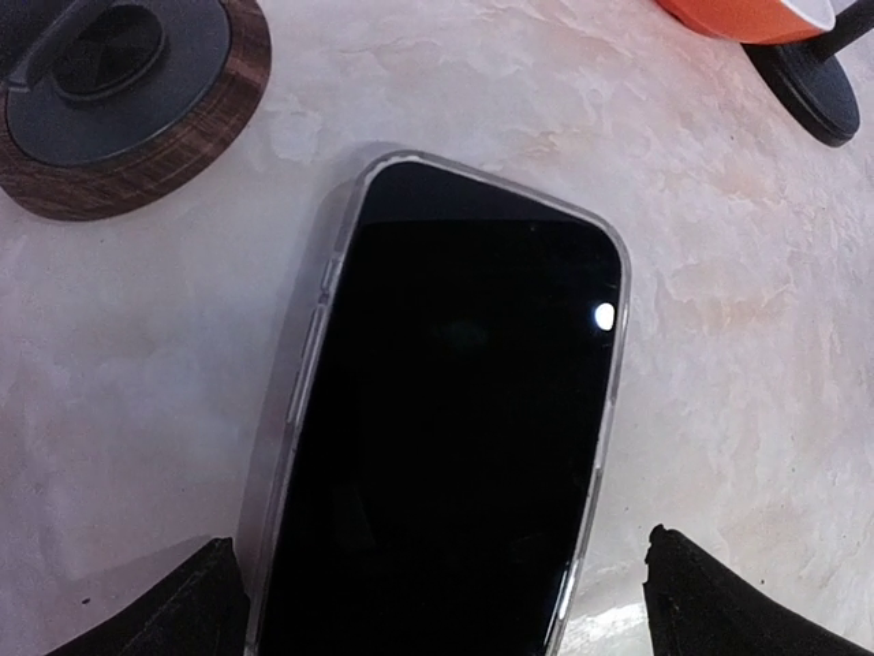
1. Sideways distance, fingertips to the orange bowl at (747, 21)? Report lengths in meters.
right 0.128
2. Determine whether the phone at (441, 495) is within 0.03 m of the end-effector fingertips. True or false?
True
3. in gripper frame, up/down to the orange bowl? Report lengths in meters.
up 0.139
